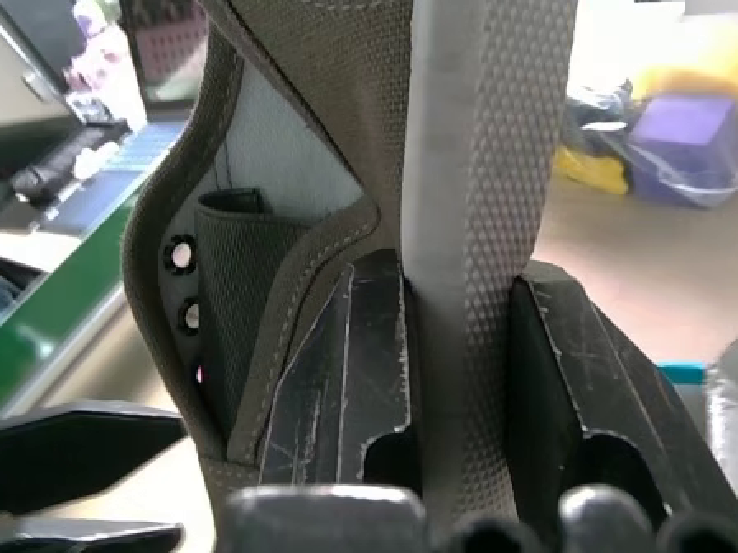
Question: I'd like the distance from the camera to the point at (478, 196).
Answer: ~7.5 cm.

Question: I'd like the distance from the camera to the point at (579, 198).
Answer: ~43.7 cm.

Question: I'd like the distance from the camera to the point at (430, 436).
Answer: ~8.1 cm.

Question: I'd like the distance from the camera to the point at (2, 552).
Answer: ~14.7 cm.

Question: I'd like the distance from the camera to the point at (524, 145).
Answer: ~7.7 cm.

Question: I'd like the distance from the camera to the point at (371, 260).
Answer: ~8.5 cm.

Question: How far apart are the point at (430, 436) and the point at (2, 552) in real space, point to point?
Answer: ~11.6 cm.

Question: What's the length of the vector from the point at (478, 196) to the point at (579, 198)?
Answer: ~38.8 cm.

